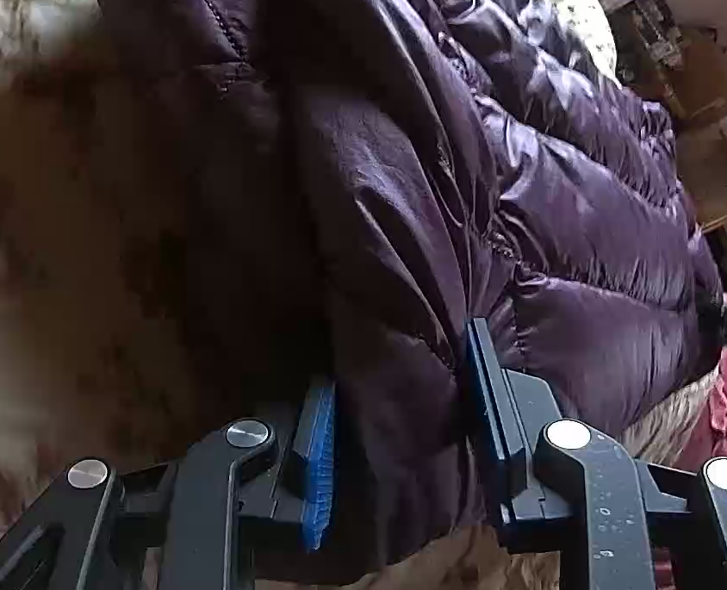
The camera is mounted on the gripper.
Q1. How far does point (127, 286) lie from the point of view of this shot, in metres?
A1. Maybe 0.136 m.

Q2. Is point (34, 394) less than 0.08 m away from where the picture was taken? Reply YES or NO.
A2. NO

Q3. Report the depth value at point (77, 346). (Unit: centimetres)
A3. About 12.1 cm.

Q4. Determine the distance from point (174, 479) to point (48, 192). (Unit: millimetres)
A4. approx 91 mm

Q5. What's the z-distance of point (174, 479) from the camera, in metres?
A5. I'd estimate 0.079 m.

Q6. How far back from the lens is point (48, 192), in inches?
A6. It's 4.9 in away.

